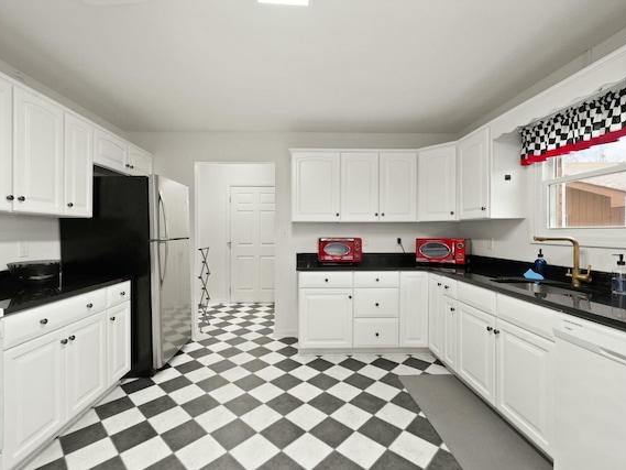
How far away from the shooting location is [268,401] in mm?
2105

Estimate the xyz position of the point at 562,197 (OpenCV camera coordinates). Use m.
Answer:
(1.92, -0.29, 2.23)

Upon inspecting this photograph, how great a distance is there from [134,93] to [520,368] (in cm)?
347

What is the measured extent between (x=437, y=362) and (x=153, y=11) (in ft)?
11.3

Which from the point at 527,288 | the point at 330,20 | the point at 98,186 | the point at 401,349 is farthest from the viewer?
the point at 401,349

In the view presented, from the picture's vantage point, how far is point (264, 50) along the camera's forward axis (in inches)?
73.3

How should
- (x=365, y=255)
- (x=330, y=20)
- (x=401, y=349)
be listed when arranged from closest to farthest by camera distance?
(x=330, y=20)
(x=401, y=349)
(x=365, y=255)

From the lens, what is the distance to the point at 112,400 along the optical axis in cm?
209

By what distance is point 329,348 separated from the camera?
287 cm

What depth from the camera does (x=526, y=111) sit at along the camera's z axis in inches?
83.3

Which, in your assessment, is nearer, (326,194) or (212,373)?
(212,373)

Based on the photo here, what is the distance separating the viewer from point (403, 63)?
6.71 feet

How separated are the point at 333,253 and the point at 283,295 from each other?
83cm

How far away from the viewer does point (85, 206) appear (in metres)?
2.21

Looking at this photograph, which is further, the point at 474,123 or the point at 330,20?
the point at 474,123

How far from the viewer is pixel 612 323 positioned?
116 centimetres

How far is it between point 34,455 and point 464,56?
11.8ft

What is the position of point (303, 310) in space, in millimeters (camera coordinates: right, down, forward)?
(-103, 770, 2859)

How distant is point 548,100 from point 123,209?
331cm

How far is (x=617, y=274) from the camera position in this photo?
5.44 feet

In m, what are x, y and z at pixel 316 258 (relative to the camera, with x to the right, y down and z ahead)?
(0.04, 0.28, 3.43)

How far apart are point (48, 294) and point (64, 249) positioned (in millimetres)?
965
